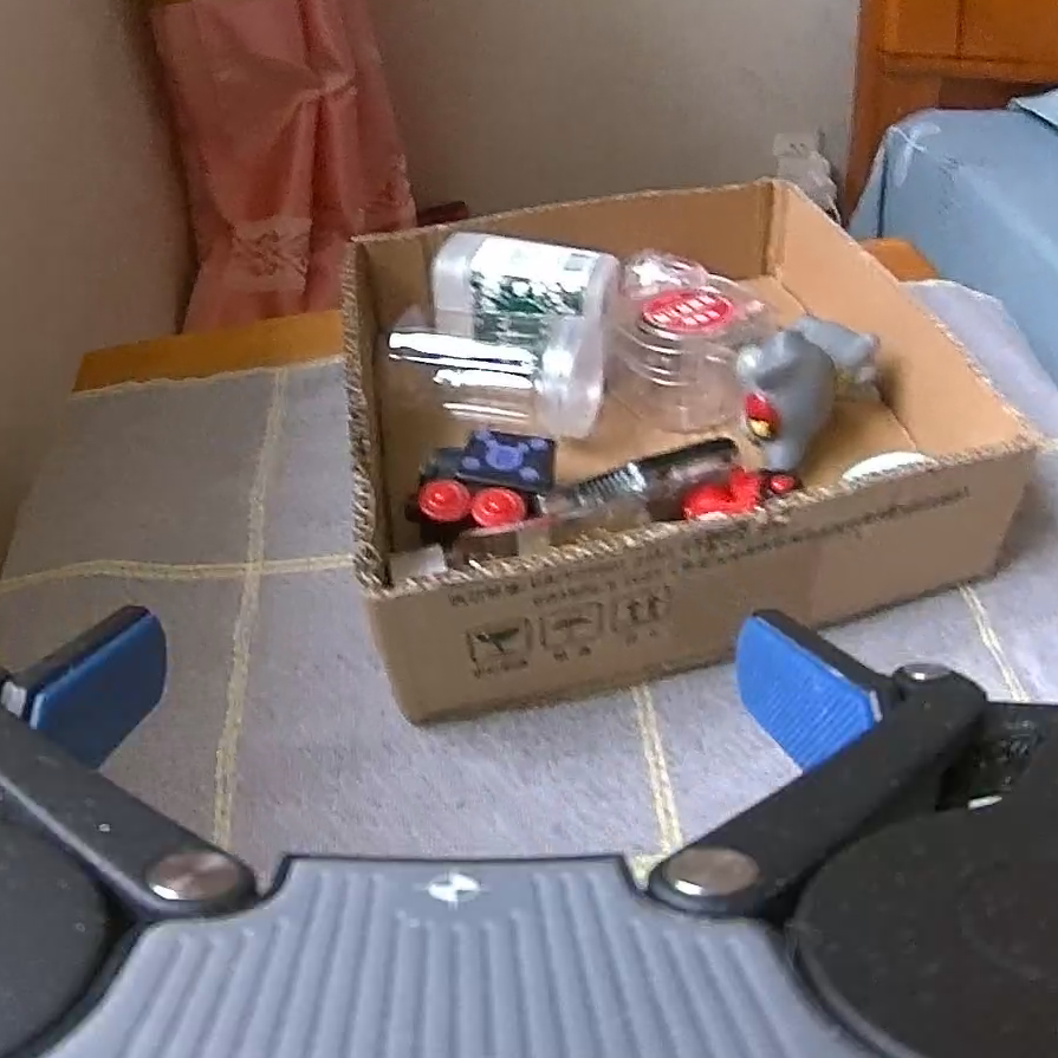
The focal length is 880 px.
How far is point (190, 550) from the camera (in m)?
0.388
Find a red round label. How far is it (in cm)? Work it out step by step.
Location: (688, 310)
Opposite edges: (640, 315), (735, 306)
Span in pixels = √((735 - 640)² + (315 - 306)²) = 95 px
Physical span ≈ 4.5 cm
Distance from the camera = focal length × physical span / span in pixels = 880 × 4.5 / 95 = 41.7 cm
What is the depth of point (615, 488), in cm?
32.9
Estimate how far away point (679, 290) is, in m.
0.418
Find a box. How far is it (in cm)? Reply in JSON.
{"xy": [623, 608], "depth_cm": 28.2}
